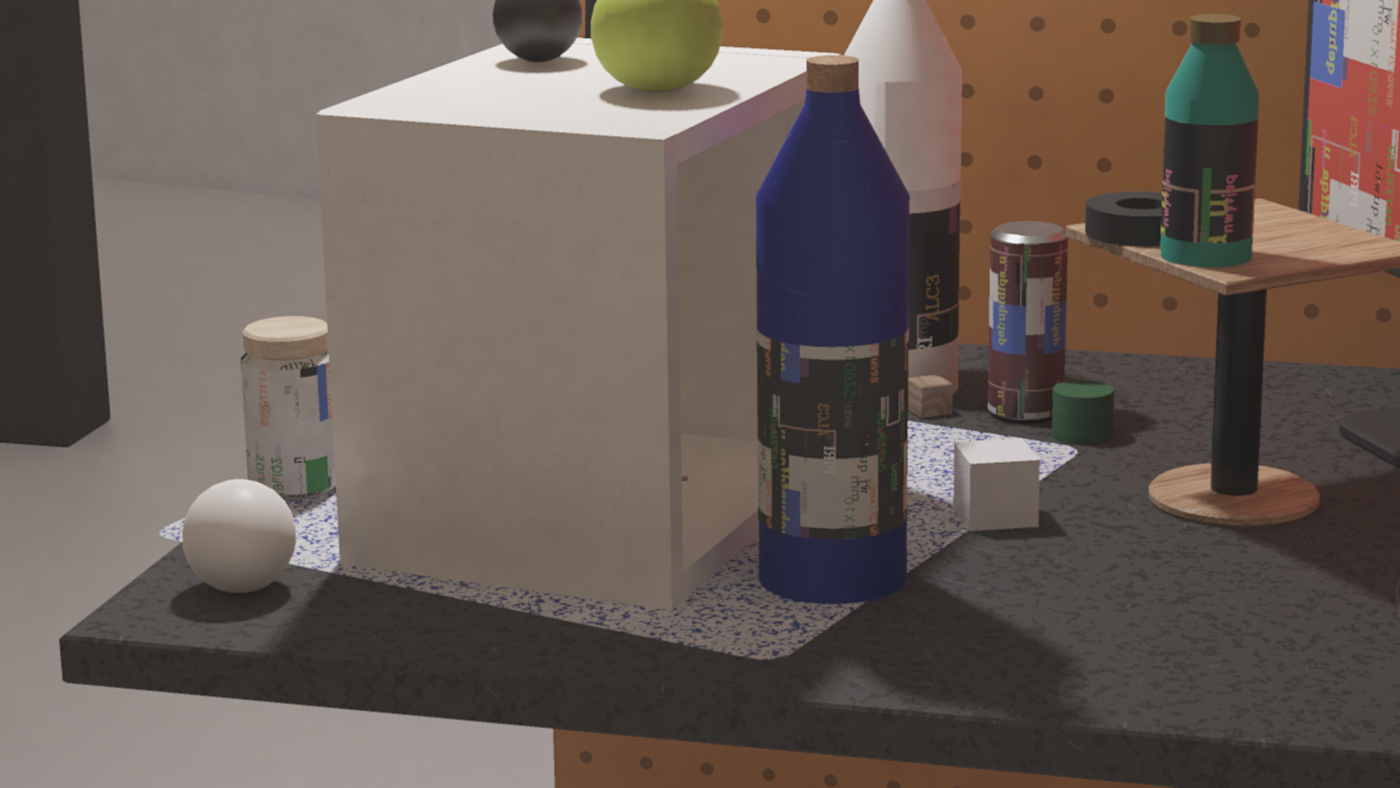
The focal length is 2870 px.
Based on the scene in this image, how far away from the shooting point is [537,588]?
169.1 centimetres

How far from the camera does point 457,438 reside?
1.68 m

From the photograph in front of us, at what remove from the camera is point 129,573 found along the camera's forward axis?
3.50 m

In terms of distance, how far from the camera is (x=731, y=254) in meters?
1.88

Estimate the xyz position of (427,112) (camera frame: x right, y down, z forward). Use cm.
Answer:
(-15.8, -16.3, 166.3)

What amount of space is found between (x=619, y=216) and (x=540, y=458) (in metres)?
0.16

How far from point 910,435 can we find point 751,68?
31.8 centimetres

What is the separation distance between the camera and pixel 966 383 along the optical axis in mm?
2090

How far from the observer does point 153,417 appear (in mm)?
4121

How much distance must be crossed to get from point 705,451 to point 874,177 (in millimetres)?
334

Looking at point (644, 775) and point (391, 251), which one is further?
point (644, 775)

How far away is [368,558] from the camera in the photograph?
1732 mm

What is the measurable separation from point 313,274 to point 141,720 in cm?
191.7

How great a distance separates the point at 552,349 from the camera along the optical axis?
1.64 m

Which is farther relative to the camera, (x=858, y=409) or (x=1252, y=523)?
(x=1252, y=523)

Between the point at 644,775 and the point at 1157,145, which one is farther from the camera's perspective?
the point at 644,775

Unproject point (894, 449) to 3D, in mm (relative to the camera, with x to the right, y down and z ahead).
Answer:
(112, 32, 1655)
